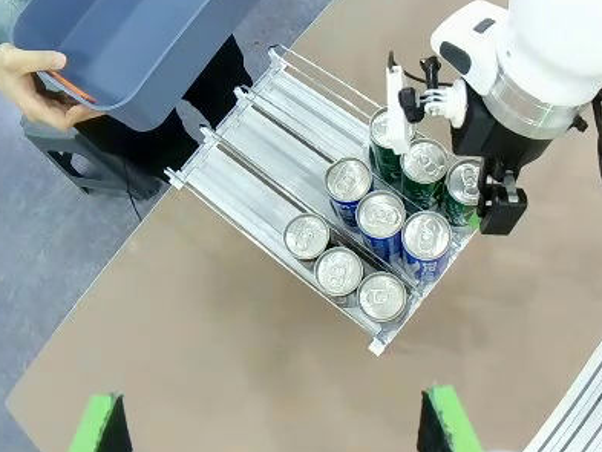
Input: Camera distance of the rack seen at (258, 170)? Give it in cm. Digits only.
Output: 75.9
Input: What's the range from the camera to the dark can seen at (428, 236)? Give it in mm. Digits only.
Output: 543
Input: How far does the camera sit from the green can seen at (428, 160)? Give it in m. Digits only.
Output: 0.565
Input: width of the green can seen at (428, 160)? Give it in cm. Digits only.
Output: 4.6
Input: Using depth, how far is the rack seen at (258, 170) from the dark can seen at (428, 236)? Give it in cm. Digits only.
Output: 29.3
